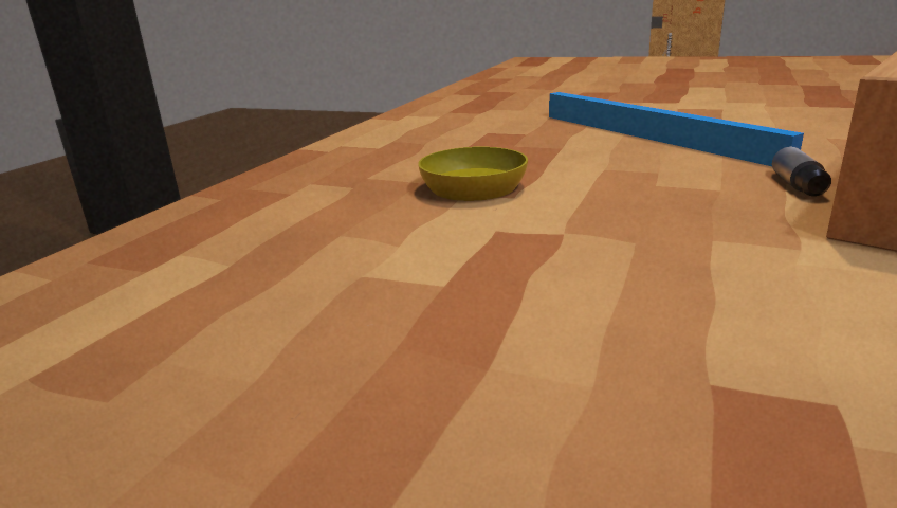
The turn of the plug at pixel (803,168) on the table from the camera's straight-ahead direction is 9°.
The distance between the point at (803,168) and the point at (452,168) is 20 cm.
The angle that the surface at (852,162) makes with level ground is 90°.
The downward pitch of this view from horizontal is 24°.
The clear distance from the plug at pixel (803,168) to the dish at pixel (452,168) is 14 cm.
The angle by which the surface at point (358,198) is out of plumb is 90°.
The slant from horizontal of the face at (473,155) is 75°.
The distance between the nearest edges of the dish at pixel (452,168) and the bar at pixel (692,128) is 13 cm.
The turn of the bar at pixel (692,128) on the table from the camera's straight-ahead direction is 31°.
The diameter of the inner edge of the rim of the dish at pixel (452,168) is 6 cm.
